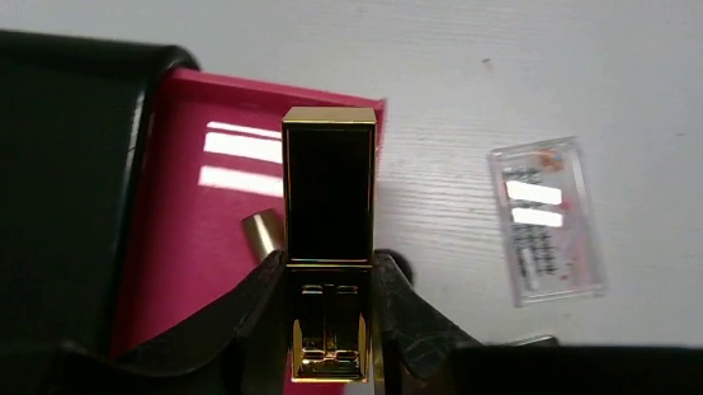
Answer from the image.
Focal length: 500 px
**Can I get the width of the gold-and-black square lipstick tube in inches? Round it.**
Approximately 1 inch.

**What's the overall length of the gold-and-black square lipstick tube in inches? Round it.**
Approximately 3 inches.

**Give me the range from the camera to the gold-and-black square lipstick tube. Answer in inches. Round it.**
Approximately 5 inches.

